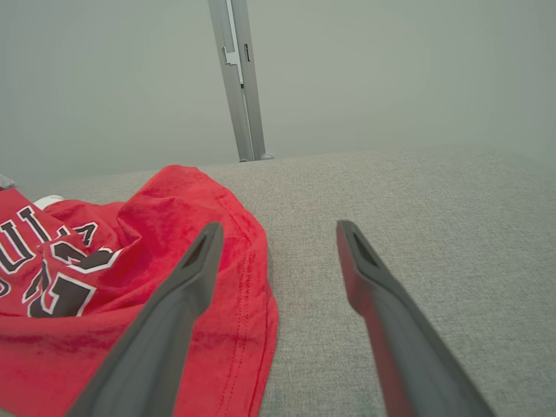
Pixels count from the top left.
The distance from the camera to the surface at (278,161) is 43.7 centimeters.
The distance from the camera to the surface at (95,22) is 57.7 centimeters.
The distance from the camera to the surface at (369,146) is 74.1 centimeters.
